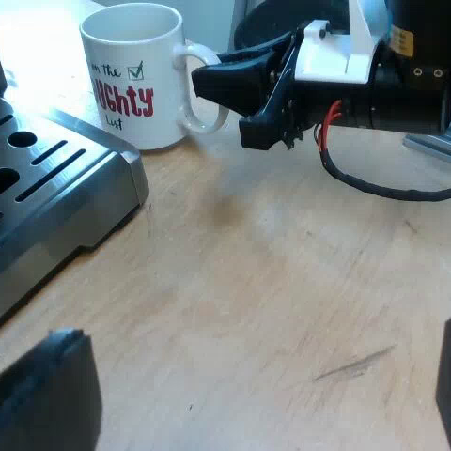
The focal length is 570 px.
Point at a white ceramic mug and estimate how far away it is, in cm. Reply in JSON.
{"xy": [132, 76], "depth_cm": 43.3}
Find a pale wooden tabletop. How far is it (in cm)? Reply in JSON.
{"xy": [272, 263], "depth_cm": 43.3}
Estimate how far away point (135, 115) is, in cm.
46.4
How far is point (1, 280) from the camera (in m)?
0.323
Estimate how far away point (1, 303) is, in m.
0.328
